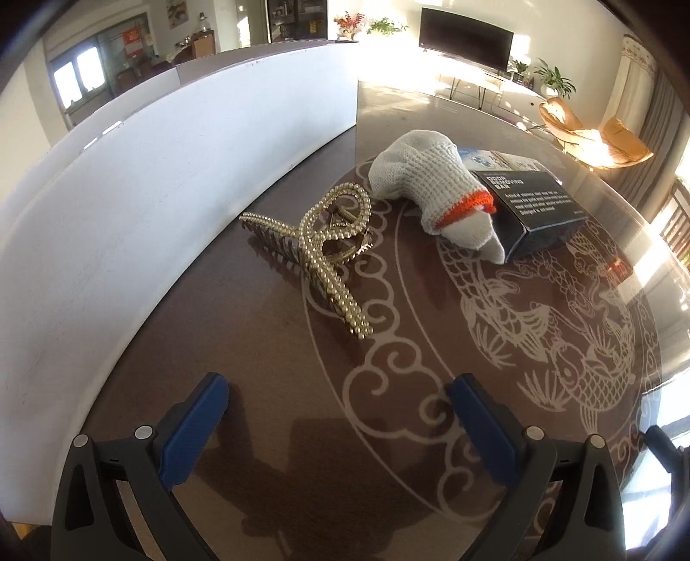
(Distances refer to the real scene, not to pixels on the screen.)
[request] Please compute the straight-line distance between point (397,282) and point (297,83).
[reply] approx 15.8 cm
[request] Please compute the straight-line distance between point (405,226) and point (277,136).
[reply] approx 11.1 cm
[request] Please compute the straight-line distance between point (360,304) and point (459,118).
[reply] approx 33.7 cm
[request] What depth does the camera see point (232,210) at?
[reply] Looks like 16.2 cm.
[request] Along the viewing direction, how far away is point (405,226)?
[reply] 16.0 cm from the camera.
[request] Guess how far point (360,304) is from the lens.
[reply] I'd estimate 13.2 cm.
